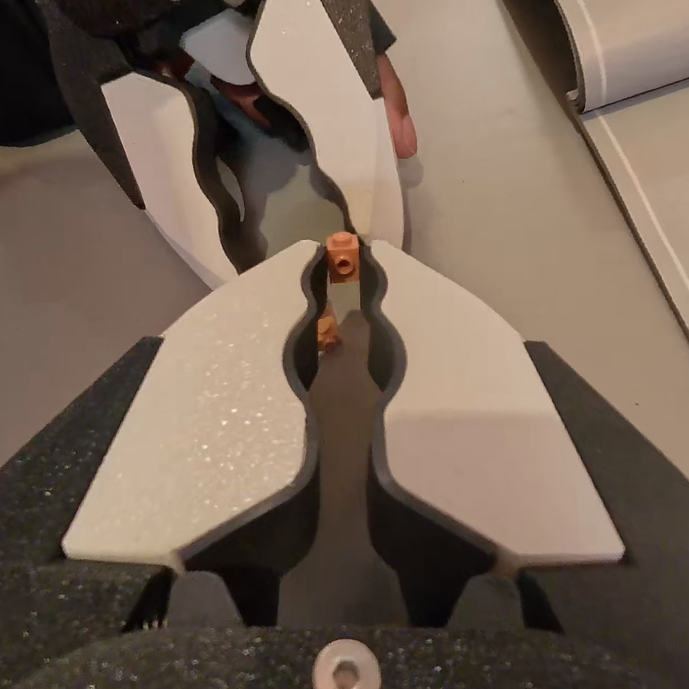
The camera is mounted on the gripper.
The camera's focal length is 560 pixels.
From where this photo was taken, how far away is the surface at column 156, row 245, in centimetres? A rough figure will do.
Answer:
I'd say 24 centimetres.
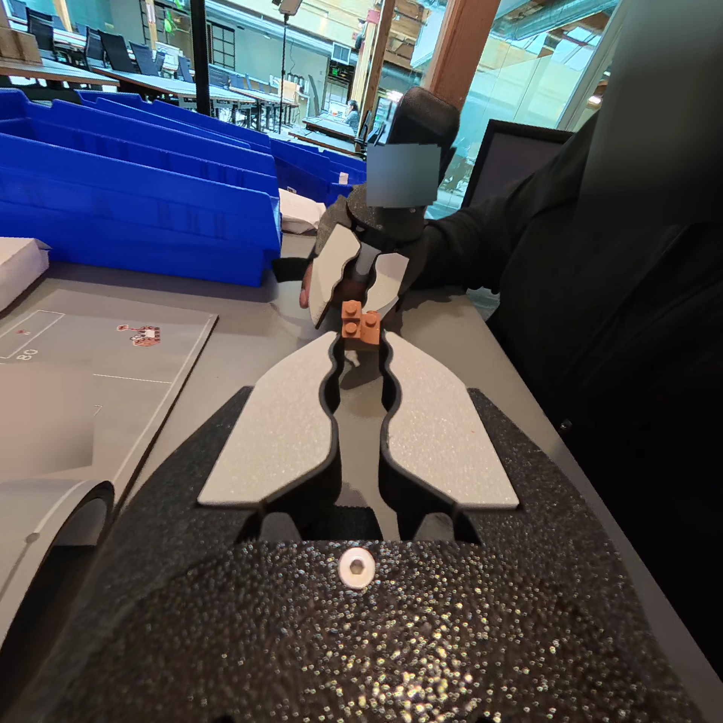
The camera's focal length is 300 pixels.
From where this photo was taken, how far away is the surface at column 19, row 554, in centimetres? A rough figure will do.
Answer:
I'd say 10 centimetres.
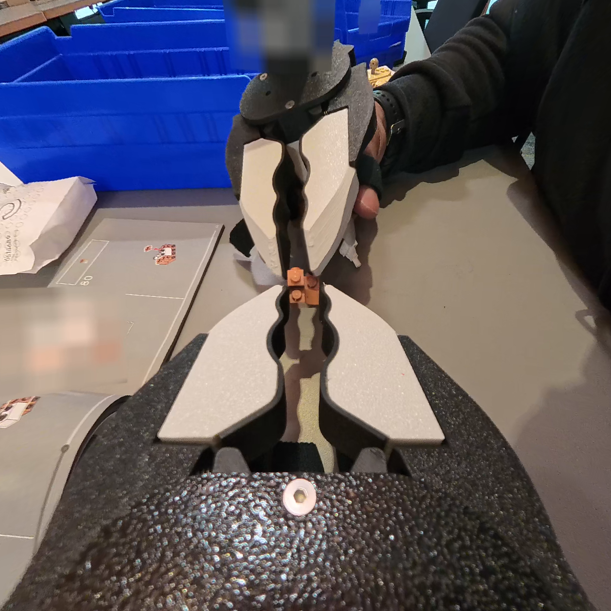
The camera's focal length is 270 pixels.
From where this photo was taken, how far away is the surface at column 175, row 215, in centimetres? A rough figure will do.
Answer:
I'd say 28 centimetres.
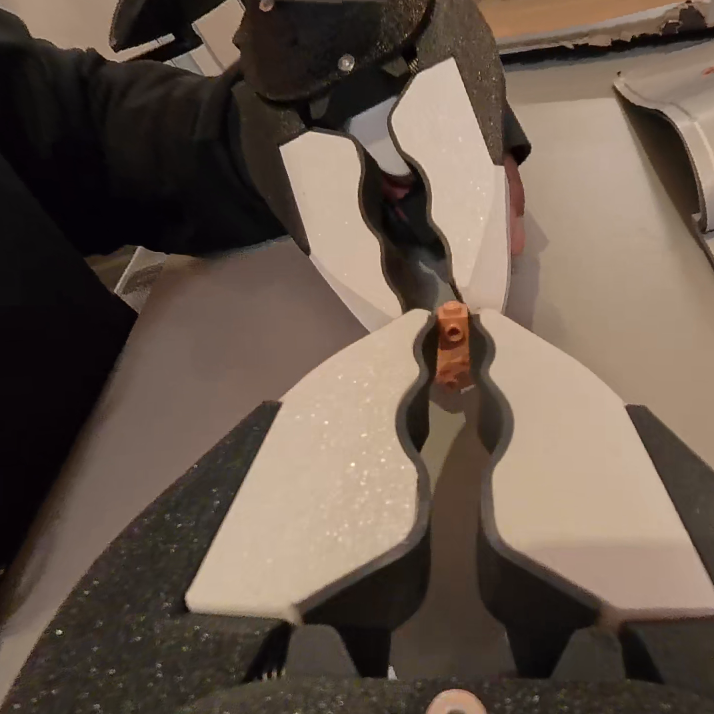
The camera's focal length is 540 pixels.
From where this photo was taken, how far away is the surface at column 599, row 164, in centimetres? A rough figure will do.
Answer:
I'd say 25 centimetres.
